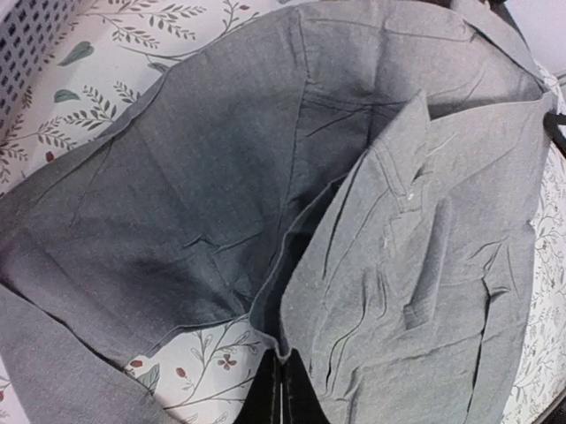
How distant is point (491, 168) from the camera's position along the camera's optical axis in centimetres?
21.5

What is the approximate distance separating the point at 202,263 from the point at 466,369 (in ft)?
0.940

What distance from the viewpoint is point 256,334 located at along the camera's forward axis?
19.4cm

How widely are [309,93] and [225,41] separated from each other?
6.9 centimetres

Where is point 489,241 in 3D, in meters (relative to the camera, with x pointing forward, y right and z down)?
(0.252, 0.210, 0.034)

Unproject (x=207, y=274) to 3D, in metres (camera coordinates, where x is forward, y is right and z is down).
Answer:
(0.189, -0.047, 0.043)

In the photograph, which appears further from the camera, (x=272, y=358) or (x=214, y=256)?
(x=214, y=256)

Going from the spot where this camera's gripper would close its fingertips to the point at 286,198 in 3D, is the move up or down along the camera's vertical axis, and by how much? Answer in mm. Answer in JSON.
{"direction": "up", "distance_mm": 58}

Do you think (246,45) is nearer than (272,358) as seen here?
No

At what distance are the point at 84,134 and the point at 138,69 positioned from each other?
6.4 centimetres

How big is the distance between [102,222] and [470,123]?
0.269 metres

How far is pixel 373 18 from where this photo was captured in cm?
15.9

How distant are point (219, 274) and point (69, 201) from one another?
11.4cm

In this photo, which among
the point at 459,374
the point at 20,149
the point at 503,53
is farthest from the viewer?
the point at 459,374

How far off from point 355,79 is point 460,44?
0.083 meters

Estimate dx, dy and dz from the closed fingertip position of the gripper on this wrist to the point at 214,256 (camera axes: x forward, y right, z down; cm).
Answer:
(9.9, -4.4, -2.0)

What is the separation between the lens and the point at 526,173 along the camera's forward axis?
23.0cm

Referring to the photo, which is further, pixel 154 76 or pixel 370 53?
pixel 154 76

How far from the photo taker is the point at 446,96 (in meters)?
0.177

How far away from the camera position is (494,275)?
0.262m

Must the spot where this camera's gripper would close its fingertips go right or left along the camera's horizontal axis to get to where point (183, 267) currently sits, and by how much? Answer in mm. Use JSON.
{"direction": "left", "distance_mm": 62}

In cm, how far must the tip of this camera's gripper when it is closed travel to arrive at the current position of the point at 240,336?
10.8

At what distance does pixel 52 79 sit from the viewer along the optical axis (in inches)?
6.72

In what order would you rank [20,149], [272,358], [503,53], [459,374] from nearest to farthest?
[272,358] < [20,149] < [503,53] < [459,374]

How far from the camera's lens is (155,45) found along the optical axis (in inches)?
7.86

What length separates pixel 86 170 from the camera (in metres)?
0.172

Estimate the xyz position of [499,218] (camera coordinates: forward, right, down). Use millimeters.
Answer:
(242, 214, 10)
